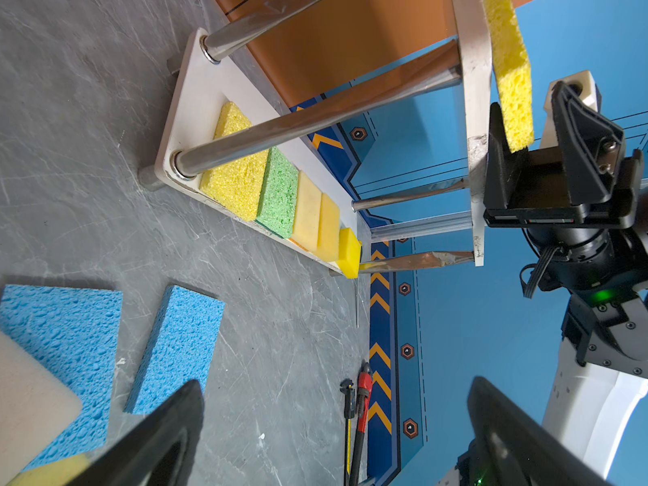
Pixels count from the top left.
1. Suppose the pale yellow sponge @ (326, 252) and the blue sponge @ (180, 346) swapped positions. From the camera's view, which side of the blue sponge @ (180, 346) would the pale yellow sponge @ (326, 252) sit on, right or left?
left
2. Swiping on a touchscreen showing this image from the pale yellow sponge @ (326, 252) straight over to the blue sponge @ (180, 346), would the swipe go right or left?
left
